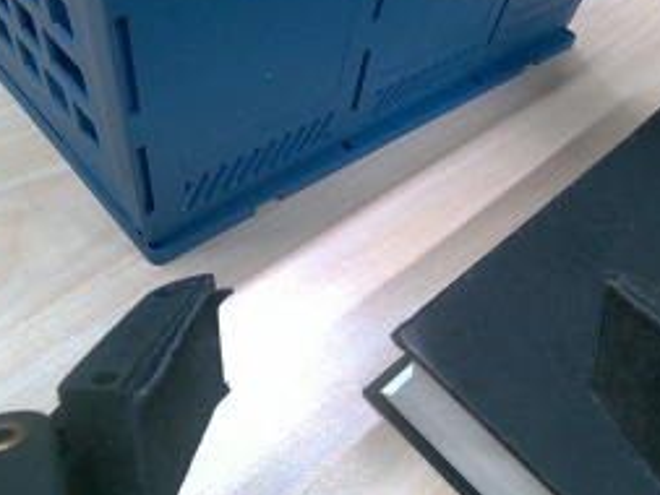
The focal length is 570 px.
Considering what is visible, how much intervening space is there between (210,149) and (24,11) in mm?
64

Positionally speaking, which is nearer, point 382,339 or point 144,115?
point 144,115

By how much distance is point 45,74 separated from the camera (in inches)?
6.91

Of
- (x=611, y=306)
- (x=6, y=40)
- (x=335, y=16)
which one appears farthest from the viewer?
(x=6, y=40)

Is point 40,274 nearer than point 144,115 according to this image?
No

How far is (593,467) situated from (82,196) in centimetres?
17.2

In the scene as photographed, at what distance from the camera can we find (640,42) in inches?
12.64

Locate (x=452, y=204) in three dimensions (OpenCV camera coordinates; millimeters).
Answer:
(48, -17, 220)

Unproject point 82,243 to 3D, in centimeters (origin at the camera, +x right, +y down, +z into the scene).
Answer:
(-7.8, -0.1, 18.2)

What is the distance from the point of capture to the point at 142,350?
73mm

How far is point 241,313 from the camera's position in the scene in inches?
6.93

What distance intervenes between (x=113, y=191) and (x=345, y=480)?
0.369 ft

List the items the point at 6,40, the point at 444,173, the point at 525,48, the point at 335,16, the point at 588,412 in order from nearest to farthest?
the point at 588,412 → the point at 335,16 → the point at 6,40 → the point at 444,173 → the point at 525,48

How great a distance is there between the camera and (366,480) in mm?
152

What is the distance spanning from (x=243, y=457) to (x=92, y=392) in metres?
0.096

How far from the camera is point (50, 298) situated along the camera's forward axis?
16.9 centimetres

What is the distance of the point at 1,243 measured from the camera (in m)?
0.177

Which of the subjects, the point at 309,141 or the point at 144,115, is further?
the point at 309,141

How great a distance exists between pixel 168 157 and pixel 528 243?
0.339 feet

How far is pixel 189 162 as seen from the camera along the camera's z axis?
0.164 metres

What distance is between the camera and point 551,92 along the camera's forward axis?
0.276 m

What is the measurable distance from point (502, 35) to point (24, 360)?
22.4cm

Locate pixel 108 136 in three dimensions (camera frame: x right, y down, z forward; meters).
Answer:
(-0.059, -0.029, 0.154)
